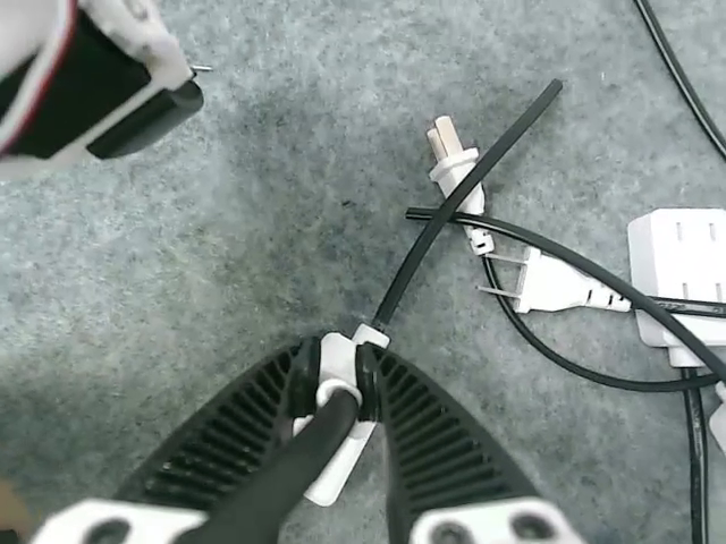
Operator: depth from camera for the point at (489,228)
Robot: 193 millimeters
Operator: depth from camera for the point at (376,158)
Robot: 208 millimeters
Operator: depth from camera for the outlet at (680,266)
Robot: 182 millimeters
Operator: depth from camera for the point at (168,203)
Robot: 199 millimeters
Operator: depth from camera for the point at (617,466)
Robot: 183 millimeters
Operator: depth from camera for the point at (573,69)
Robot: 224 millimeters
